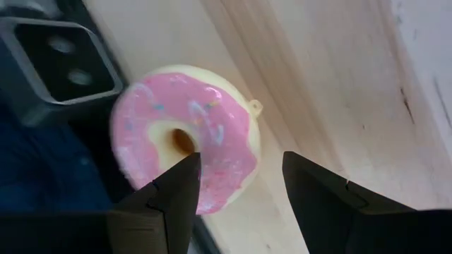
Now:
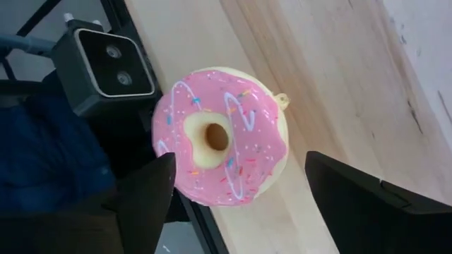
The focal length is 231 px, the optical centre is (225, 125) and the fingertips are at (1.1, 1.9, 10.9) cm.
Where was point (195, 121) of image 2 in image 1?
[158, 127]
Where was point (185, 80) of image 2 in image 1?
[146, 82]
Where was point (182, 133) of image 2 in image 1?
[145, 141]
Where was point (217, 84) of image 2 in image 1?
[181, 90]
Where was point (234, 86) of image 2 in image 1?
[200, 94]
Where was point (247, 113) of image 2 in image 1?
[215, 125]
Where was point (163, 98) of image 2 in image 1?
[123, 101]
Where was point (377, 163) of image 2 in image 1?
[366, 154]
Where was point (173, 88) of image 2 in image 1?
[132, 91]
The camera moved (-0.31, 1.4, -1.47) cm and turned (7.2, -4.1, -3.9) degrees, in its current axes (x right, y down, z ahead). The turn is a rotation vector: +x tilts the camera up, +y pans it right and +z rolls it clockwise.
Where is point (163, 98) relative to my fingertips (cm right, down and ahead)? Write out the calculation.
Match in image 1: (123, 101)
Lens distortion: small
Without the rotation = (123, 101) rotated by (-7.2, 4.1, 3.9) degrees = (144, 124)
Shift in y = 124 - 98 = 26 px
Pixels from centre = 124 - 125 = -1 px
Depth = (focal length * move down - pixels from centre * move ahead) / shift = (231 * 1.4 - (-1) * (-1.47)) / 26 = (323.4 - 1.47) / 26 = 321.93 / 26 = 12.4 cm
Right of the camera = (x - centre x) * depth / focal length = (163 - 225) * 12.4 / 231 = -3.3 cm
Down from the camera = (y - centre y) * depth / focal length = (98 - 125) * 12.4 / 231 = -1.4 cm
From the fingertips = (right, down, depth) - fingertips = (-3.3, -1.4, 12.4) - (1.1, 1.9, 10.9) = (-4.4, -3.3, 1.5) cm
Would closing now pinch that exact spot? no
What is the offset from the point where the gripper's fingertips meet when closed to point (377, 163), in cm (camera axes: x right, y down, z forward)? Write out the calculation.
Match in image 1: (366, 154)
Lens distortion: small
Without the rotation = (366, 154) rotated by (-7.2, 4.1, 3.9) degrees = (391, 197)
Shift in y = 197 - 163 = 34 px
Pixels from centre = 197 - 125 = 72 px
Depth = (focal length * move down - pixels from centre * move ahead) / shift = (231 * 1.4 - 72 * (-1.47)) / 34 = (323.4 - (-105.84)) / 34 = 429.24 / 34 = 12.6 cm
Right of the camera = (x - centre x) * depth / focal length = (377 - 225) * 12.6 / 231 = 8.3 cm
Down from the camera = (y - centre y) * depth / focal length = (163 - 125) * 12.6 / 231 = 2.1 cm
From the fingertips = (right, down, depth) - fingertips = (8.3, 2.1, 12.6) - (1.1, 1.9, 10.9) = (7.2, 0.2, 1.7) cm
Would closing now pinch that exact spot? no
